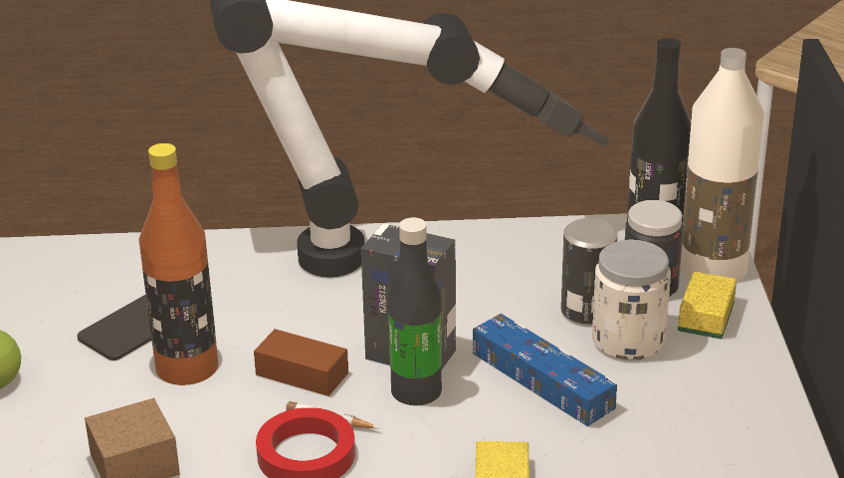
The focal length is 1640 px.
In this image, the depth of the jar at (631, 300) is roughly 1.94 m.
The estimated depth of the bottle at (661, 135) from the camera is 2.07 m.
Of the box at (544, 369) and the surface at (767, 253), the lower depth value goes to the box at (544, 369).
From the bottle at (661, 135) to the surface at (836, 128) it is 0.21 m.
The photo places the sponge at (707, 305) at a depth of 2.02 m.
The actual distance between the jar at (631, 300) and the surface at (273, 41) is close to 0.53 m.
